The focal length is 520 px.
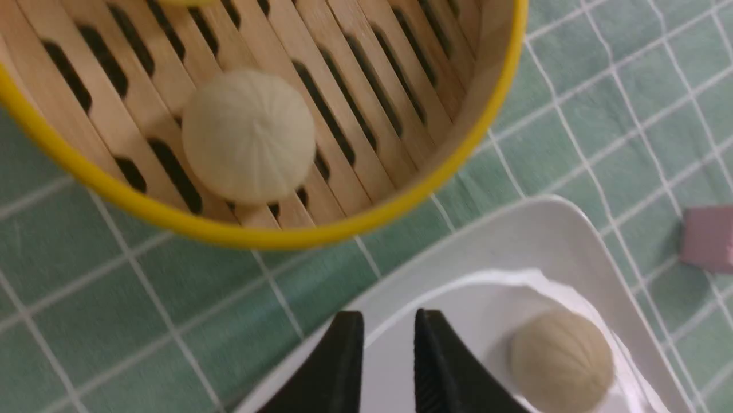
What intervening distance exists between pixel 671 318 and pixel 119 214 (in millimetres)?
321

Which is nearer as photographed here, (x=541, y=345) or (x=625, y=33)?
(x=541, y=345)

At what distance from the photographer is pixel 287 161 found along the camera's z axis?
19.6cm

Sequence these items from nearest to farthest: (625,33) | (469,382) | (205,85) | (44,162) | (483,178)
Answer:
(469,382)
(205,85)
(44,162)
(483,178)
(625,33)

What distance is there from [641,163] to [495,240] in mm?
135

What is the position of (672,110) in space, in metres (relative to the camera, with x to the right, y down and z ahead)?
(0.204, -0.069, 0.350)

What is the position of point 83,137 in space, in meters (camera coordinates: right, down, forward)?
(-0.113, -0.030, 0.206)

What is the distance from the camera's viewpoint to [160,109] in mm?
218

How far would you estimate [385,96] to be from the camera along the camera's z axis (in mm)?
249

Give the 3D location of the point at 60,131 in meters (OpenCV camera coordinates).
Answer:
(-0.121, -0.032, 0.203)

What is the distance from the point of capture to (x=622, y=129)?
335 millimetres

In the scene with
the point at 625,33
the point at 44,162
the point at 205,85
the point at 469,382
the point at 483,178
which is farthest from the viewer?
the point at 625,33

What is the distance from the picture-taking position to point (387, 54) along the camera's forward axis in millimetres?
252

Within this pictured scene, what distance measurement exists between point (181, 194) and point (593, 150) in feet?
0.811

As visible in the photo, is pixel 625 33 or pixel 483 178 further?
pixel 625 33

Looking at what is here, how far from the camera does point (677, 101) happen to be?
1.155ft

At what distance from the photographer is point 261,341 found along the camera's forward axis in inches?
9.76

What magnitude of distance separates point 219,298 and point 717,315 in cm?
31.5

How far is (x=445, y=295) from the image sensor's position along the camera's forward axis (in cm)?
26.7

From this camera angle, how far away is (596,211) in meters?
0.322

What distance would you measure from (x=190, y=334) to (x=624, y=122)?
0.290 metres

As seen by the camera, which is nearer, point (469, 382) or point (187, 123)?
point (469, 382)

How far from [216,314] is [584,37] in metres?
0.277
